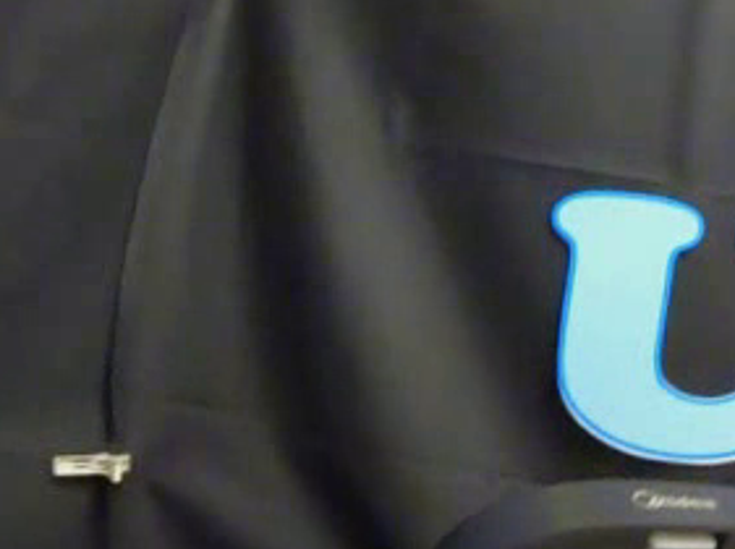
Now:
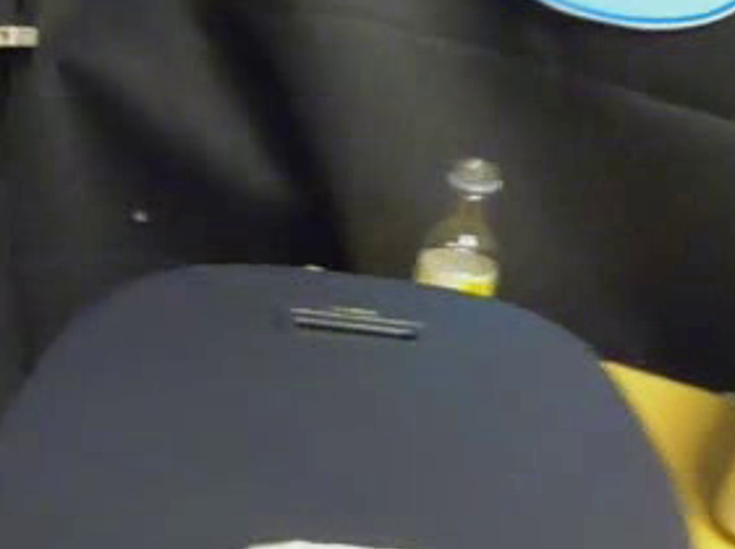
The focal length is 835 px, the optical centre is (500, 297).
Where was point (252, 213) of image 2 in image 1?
out of view
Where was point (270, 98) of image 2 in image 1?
[364, 526]
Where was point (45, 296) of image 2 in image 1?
out of view
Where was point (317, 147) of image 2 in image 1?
out of view
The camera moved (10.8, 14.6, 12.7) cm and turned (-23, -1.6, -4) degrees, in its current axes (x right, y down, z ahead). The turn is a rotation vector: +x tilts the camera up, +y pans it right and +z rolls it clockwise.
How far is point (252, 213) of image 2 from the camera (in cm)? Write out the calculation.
Same point in image 1: out of view, so can't triangulate
Depth by eye ≈ 90.3 cm
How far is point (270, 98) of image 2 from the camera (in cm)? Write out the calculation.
Same point in image 1: (364, 526)
Lens distortion: too large to triangulate
Depth by eye ≈ 84.6 cm
